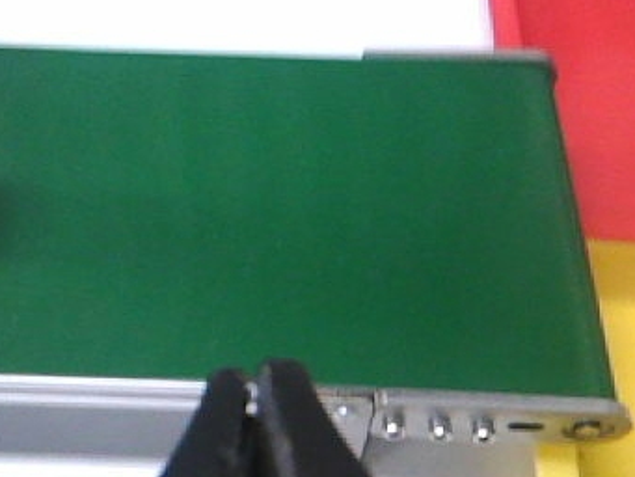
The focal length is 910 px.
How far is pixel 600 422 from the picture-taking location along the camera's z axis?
29.8cm

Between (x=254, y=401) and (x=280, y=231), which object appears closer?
(x=254, y=401)

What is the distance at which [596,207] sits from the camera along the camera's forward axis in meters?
0.423

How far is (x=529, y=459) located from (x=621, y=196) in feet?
0.453

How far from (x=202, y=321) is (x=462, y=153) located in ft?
0.392

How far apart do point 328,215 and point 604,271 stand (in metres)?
0.129

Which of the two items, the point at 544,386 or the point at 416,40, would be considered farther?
the point at 416,40

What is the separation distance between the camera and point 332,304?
0.310m

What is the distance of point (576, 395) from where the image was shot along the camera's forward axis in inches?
11.72

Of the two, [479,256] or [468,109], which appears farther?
[468,109]

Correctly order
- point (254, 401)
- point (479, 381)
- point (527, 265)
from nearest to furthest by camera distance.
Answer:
point (254, 401) → point (479, 381) → point (527, 265)

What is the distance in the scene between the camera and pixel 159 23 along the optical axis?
1.561ft

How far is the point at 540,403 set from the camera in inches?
11.60

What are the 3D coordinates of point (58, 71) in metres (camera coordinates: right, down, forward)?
(-0.104, -0.067, 0.359)

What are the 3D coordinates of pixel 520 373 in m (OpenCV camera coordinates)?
(0.064, 0.043, 0.301)

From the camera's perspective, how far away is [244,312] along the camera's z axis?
0.307 meters

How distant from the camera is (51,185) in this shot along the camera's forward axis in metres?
0.329

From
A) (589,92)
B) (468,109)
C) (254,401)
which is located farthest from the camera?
(589,92)

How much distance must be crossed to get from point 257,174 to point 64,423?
11.1 centimetres

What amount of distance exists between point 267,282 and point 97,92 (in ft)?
0.356

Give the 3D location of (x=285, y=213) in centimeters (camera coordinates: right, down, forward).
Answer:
(-1.1, -0.9, 32.9)

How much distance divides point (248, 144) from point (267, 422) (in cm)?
25.5

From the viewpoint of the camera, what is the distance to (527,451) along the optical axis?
0.356 metres
